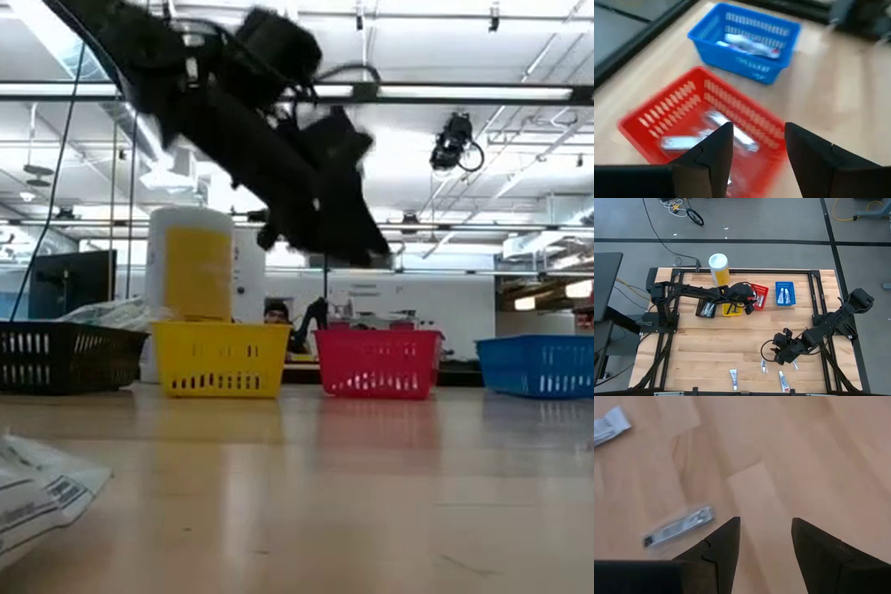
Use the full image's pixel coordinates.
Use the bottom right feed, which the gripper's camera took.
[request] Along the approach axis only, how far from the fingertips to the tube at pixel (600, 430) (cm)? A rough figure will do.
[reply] Something like 14 centimetres.
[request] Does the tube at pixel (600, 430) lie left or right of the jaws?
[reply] Left for the tube at pixel (600, 430).
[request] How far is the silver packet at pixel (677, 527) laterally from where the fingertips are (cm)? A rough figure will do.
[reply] Probably 9 centimetres left.
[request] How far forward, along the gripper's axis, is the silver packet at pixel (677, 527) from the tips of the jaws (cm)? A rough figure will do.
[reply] Estimated 6 centimetres.
